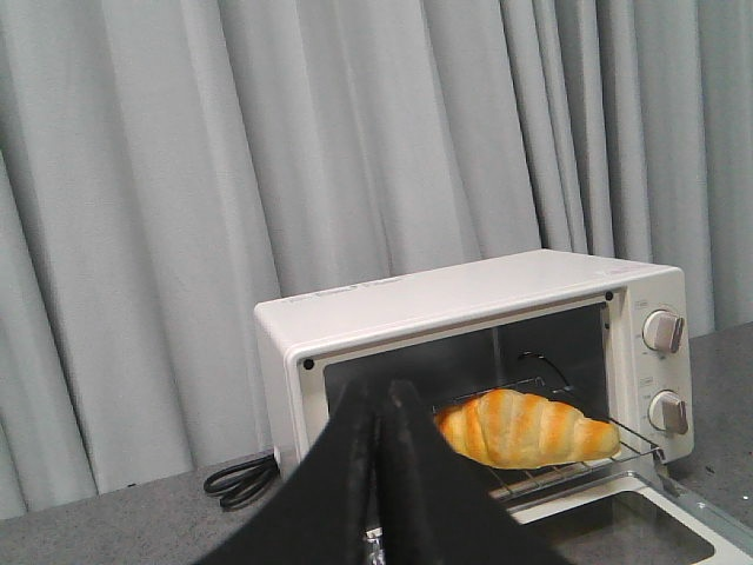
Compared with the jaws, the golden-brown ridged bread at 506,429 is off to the right.
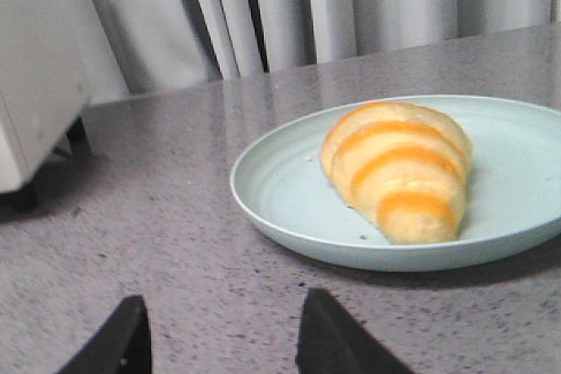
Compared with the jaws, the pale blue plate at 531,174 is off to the right.
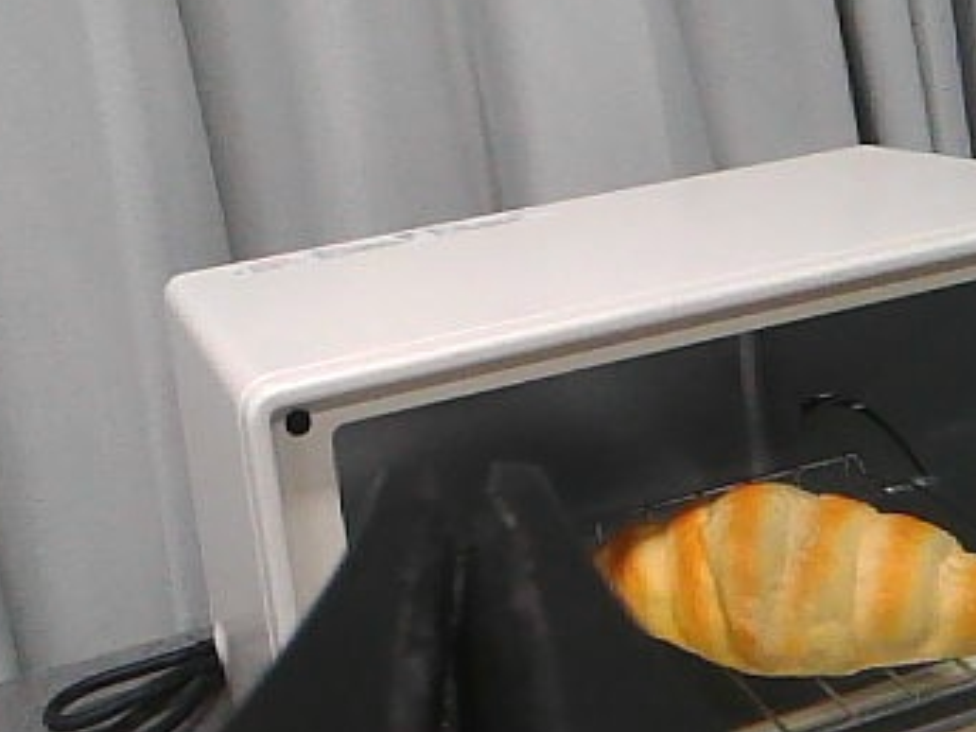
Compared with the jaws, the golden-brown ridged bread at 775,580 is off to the right.
